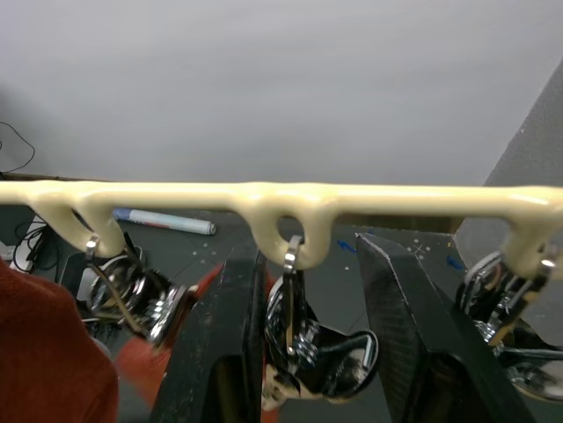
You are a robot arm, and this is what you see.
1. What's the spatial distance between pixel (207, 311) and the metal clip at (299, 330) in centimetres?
approx 2.8 centimeters
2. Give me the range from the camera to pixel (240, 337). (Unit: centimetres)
About 6.2 centimeters.
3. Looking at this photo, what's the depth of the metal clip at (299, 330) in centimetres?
Close to 8.6 centimeters.
